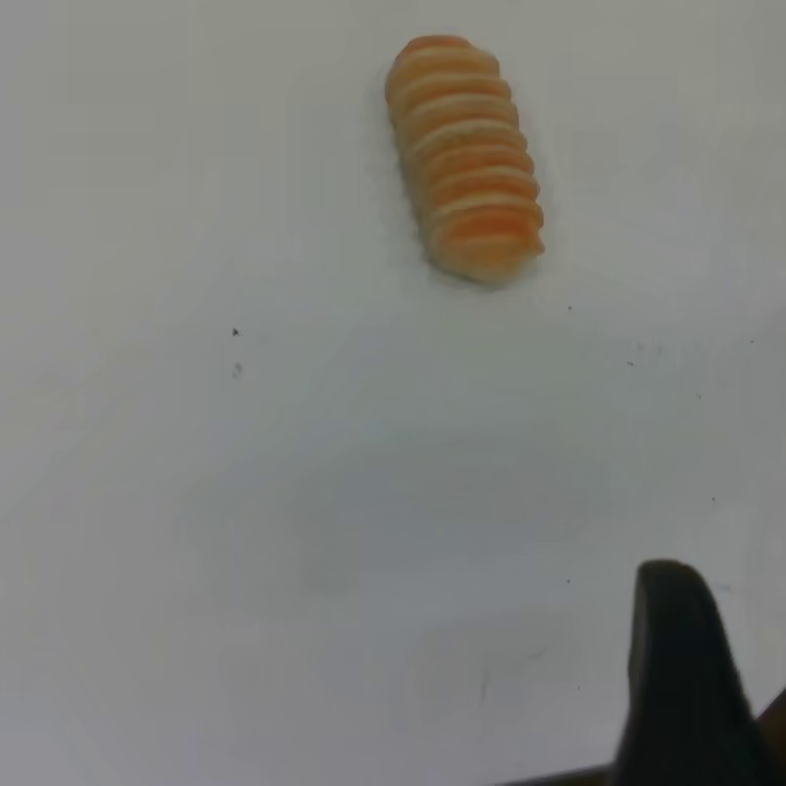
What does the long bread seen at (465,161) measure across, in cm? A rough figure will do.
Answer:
approximately 6 centimeters
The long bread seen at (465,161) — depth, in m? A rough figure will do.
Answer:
approximately 0.46 meters
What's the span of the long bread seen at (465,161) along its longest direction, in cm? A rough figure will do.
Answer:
approximately 13 centimeters
